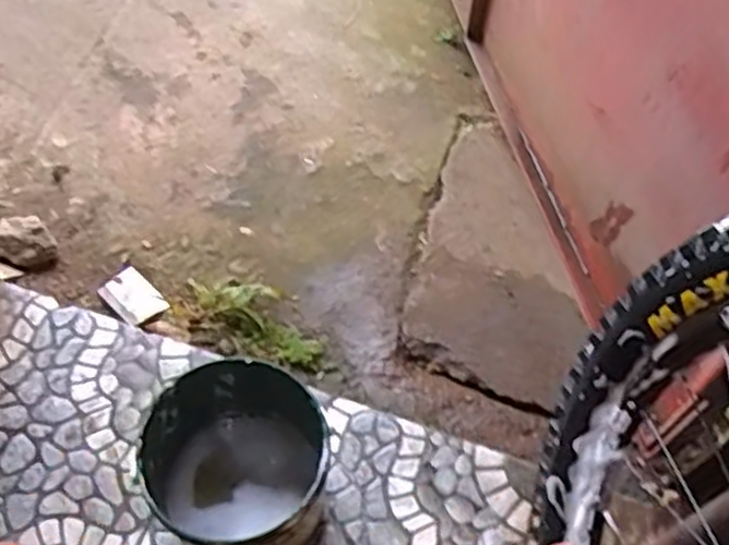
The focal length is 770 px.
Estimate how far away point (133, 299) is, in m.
1.026
